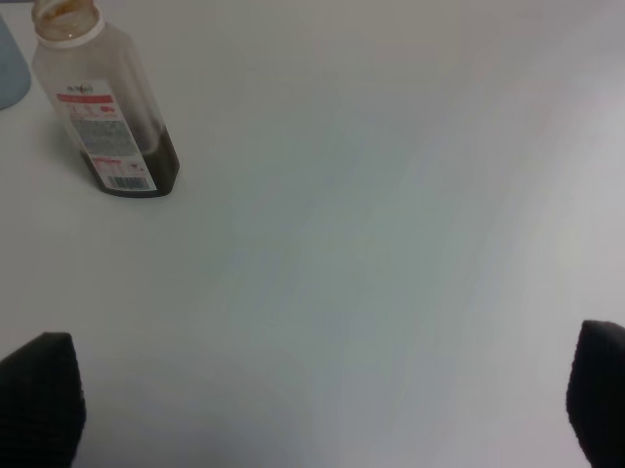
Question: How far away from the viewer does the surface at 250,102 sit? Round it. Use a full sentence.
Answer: The distance from the camera to the surface at 250,102 is 19 inches.

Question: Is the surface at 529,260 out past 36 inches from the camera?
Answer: no

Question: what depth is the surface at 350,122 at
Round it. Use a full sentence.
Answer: Measured from the camera, the surface at 350,122 is 18 inches away.

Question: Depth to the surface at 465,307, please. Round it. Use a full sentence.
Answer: The surface at 465,307 is at a depth of 14 inches.

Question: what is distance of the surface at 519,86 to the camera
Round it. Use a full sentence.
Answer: The surface at 519,86 is at a depth of 19 inches.

